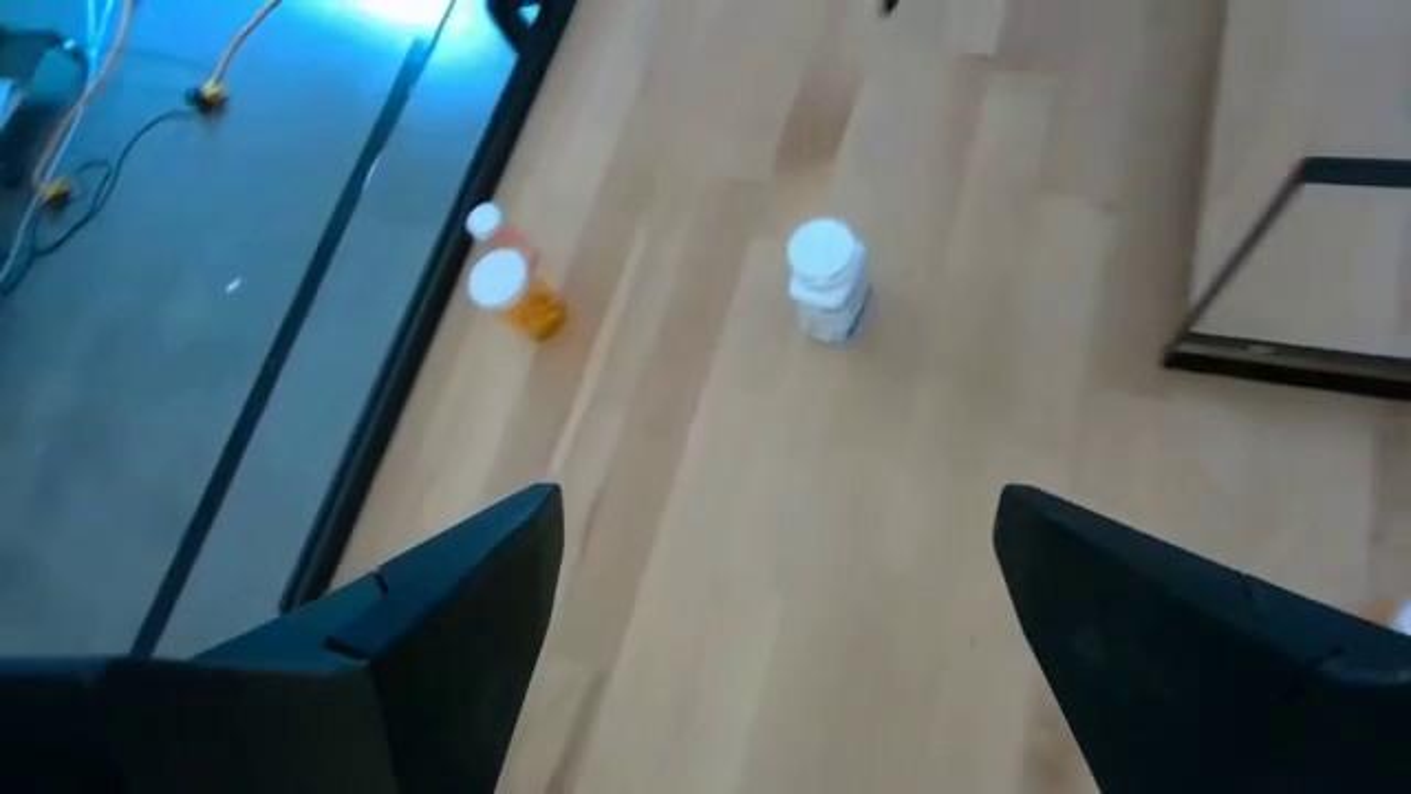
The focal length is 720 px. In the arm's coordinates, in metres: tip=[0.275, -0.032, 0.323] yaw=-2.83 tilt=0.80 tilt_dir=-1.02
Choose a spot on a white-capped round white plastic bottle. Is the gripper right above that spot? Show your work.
White-capped round white plastic bottle: pixel (830, 287)
Where the gripper would land: (872, 670)
Offset right in the picture ~ -0.002 m
Offset up in the picture ~ 0.206 m
Picture right, in the arm's axes = (cos(yaw), sin(yaw)) = (cos(-2.83), sin(-2.83)) = (-0.952, -0.307)
Picture up, in the arm's axes = (-sin(yaw), cos(yaw)) = (0.307, -0.952)
Move = offset right * picture right + offset up * picture up = -0.002 * (-0.952, -0.307) + 0.206 * (0.307, -0.952) = (0.065, -0.195) m
New position = tip + move = (0.275, -0.032) + (0.065, -0.195) = (0.340, -0.227) m
Length of the move = sqrt(0.065**2 + (-0.195)**2) = 0.206 m
Lined up (within 0.02 m)? 0.206 >= 0.02, so no
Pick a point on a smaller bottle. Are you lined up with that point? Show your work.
Smaller bottle: pixel (508, 290)
Where the gripper would land: (872, 670)
Offset right in the picture ~ -0.220 m
Offset up in the picture ~ 0.245 m
Picture right, in the arm's axes = (cos(yaw), sin(yaw)) = (cos(-2.83), sin(-2.83)) = (-0.952, -0.307)
Picture up, in the arm's axes = (-sin(yaw), cos(yaw)) = (0.307, -0.952)
Move = offset right * picture right + offset up * picture up = -0.220 * (-0.952, -0.307) + 0.245 * (0.307, -0.952) = (0.285, -0.166) m
New position = tip + move = (0.275, -0.032) + (0.285, -0.166) = (0.560, -0.198) m
Length of the move = sqrt(0.285**2 + (-0.166)**2) = 0.330 m
Lined up (within 0.02 m)? 0.330 >= 0.02, so no
